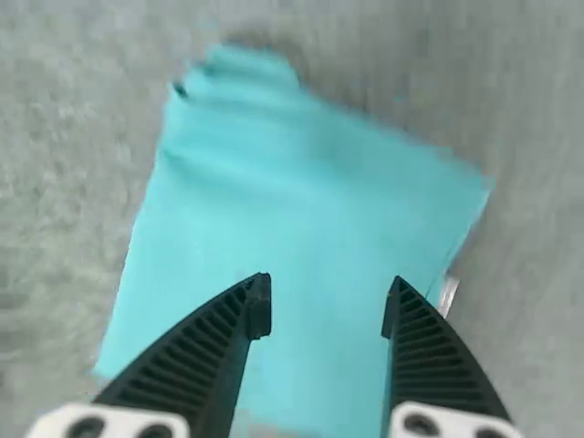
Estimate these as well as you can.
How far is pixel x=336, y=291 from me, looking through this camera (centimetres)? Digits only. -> 21.5
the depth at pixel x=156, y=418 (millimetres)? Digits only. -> 71
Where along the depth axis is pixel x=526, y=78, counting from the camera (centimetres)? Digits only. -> 20.1
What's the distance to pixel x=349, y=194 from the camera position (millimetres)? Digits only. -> 207
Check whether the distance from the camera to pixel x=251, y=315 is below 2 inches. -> No.
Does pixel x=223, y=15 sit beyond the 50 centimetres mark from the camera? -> No.
